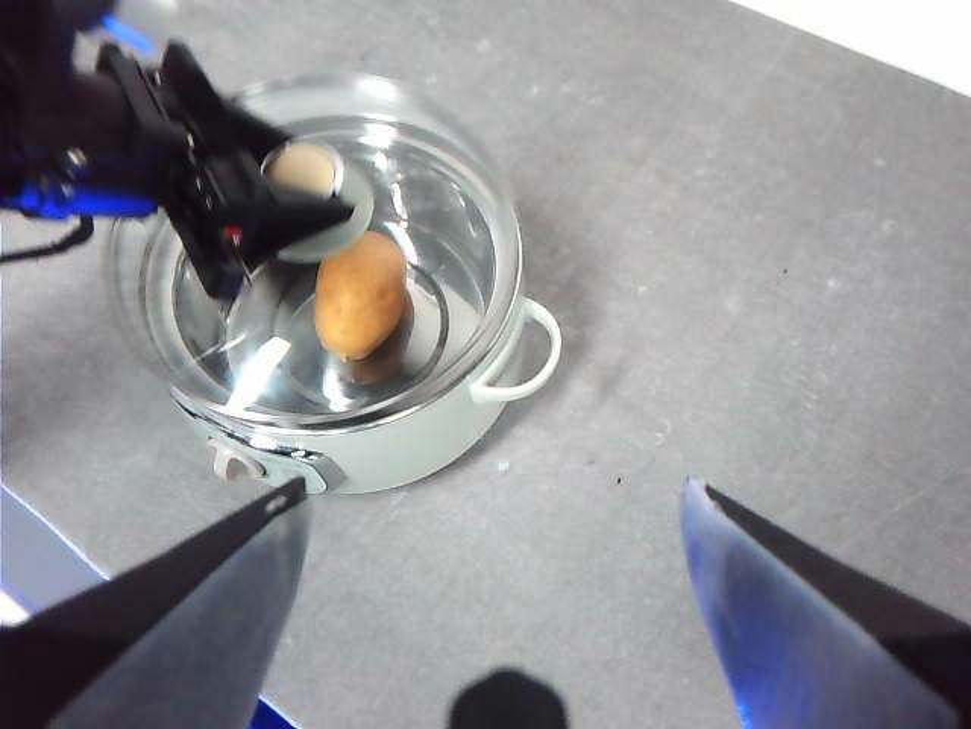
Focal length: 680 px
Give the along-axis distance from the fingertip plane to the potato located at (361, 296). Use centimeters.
31.9cm

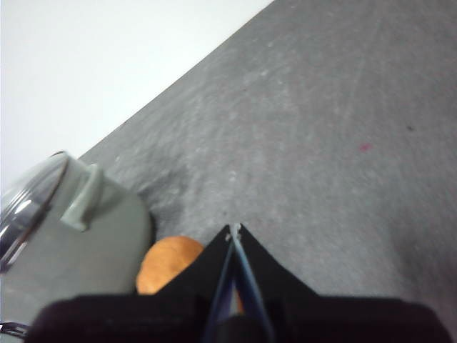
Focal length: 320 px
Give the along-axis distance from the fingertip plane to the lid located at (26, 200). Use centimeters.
27.5cm

